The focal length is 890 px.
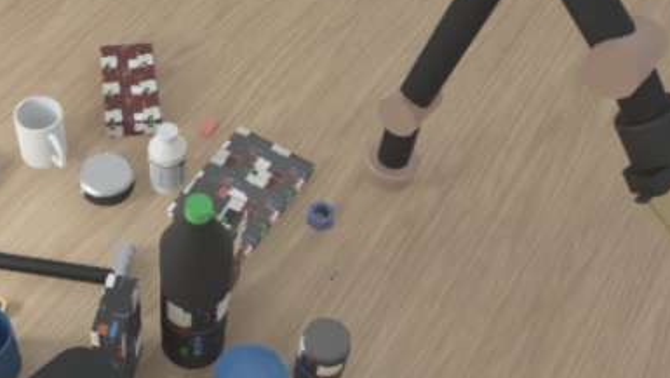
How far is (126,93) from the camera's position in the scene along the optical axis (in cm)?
142.1

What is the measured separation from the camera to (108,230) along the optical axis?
1.30 meters

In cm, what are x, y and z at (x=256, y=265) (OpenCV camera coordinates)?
(-11.5, 11.2, 129.8)

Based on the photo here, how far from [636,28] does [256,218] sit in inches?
22.47

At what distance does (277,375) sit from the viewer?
3.877 ft

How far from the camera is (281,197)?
1.36 m

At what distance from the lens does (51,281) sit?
1227mm

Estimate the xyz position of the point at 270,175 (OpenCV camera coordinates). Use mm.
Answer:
(-101, -21, 1388)

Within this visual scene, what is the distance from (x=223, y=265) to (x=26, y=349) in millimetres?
348

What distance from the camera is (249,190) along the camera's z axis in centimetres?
136.3

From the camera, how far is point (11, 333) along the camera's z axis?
107.0 centimetres

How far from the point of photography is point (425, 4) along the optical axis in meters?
1.72
